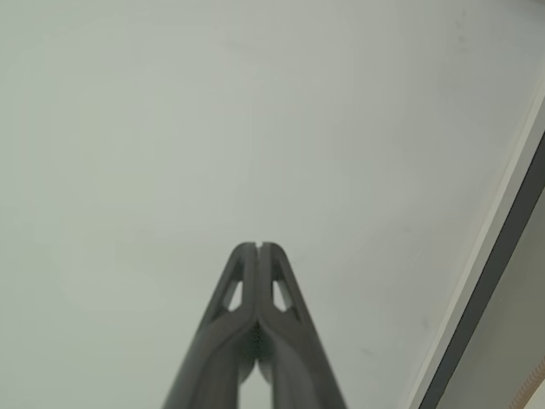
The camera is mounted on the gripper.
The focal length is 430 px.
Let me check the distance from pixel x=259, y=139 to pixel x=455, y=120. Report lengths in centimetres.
About 27.6cm

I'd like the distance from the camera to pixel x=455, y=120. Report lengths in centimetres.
About 59.8cm

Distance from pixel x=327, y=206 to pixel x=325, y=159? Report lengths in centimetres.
About 7.7cm

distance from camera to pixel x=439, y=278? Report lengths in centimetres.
About 73.4cm

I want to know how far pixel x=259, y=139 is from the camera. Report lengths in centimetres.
About 58.6cm

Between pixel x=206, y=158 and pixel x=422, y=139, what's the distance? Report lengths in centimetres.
About 30.7cm

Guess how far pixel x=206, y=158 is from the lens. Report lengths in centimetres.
About 59.1cm

